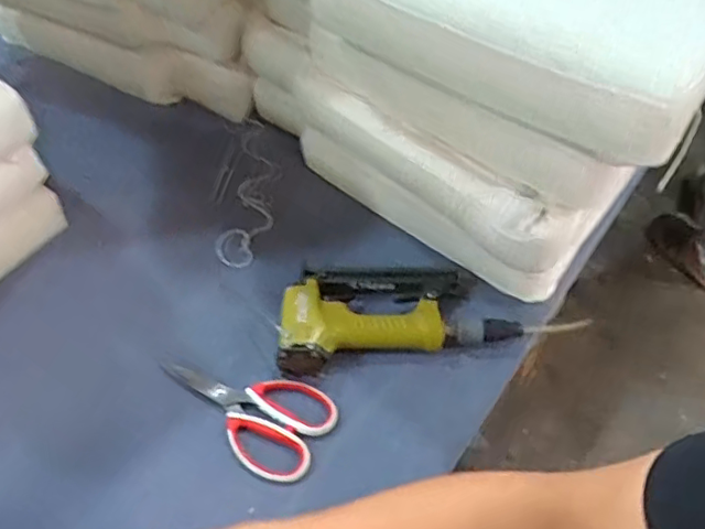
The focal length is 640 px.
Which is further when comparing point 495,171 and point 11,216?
point 11,216

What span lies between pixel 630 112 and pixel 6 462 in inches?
24.16

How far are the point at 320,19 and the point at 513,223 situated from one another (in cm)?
28.4

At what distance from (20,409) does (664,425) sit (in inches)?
50.10

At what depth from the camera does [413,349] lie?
673mm

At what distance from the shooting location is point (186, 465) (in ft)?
1.960

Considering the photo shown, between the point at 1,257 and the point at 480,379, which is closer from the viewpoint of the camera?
the point at 480,379

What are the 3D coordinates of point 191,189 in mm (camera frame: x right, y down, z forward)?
(-216, -101, 859)

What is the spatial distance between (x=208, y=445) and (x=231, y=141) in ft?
1.433

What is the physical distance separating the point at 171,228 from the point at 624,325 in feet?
3.763

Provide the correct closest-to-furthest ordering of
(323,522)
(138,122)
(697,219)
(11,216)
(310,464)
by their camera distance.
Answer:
(323,522) < (310,464) < (11,216) < (138,122) < (697,219)

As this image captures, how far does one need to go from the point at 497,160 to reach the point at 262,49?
0.351m

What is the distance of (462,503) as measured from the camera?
370 millimetres

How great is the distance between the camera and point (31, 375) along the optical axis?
0.667m

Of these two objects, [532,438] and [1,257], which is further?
[532,438]

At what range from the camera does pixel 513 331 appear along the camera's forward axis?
680 millimetres

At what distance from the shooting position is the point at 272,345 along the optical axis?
680 millimetres

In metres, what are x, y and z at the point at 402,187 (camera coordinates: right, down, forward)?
(0.055, -0.085, 0.710)

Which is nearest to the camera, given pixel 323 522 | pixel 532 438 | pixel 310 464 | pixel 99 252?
pixel 323 522

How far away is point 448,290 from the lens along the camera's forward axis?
715 millimetres

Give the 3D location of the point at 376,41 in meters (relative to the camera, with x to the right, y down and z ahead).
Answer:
(0.022, -0.210, 0.607)

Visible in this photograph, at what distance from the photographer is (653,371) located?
1467 mm

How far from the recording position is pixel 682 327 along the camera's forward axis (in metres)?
1.542
